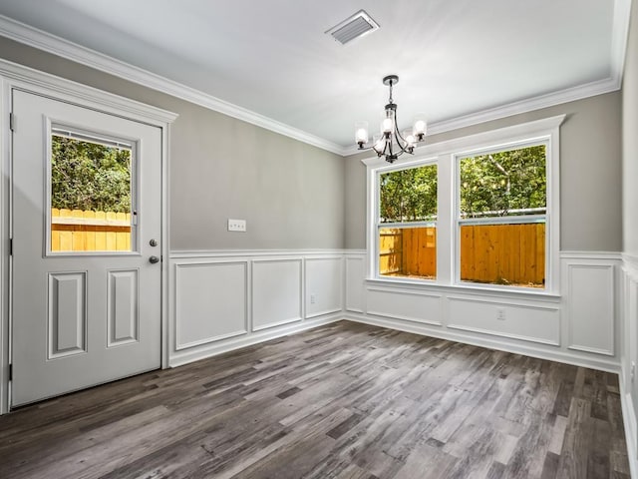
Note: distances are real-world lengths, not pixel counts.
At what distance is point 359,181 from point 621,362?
3.38 meters

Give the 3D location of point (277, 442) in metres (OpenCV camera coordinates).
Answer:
(-0.23, 1.14, 1.86)

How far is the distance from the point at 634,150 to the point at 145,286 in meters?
3.53

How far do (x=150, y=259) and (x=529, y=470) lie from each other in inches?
116

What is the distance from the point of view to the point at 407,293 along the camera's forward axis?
4.24 metres

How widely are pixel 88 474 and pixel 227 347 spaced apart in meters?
1.81

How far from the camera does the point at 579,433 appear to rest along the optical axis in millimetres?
1948

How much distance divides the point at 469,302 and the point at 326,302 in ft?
6.02

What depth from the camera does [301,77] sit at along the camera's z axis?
286cm

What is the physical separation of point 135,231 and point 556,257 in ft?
12.7

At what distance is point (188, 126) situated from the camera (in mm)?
3123

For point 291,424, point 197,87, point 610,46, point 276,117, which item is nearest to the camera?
point 291,424

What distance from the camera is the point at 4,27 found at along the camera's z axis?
2137 millimetres

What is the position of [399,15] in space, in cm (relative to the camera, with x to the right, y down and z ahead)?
(51, -141, 208)

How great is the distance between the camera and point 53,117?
2.35 meters

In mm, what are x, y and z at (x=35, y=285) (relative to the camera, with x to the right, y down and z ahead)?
(-1958, 320, 2277)

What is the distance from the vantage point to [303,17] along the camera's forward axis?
6.91 ft

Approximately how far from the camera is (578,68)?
8.90 feet

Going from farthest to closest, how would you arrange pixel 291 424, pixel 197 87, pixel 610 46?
pixel 197 87 → pixel 610 46 → pixel 291 424

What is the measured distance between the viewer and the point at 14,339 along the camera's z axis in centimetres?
219

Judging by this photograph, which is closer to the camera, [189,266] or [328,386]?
[328,386]

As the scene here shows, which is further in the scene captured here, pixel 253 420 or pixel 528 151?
pixel 528 151

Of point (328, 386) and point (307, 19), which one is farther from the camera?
point (328, 386)
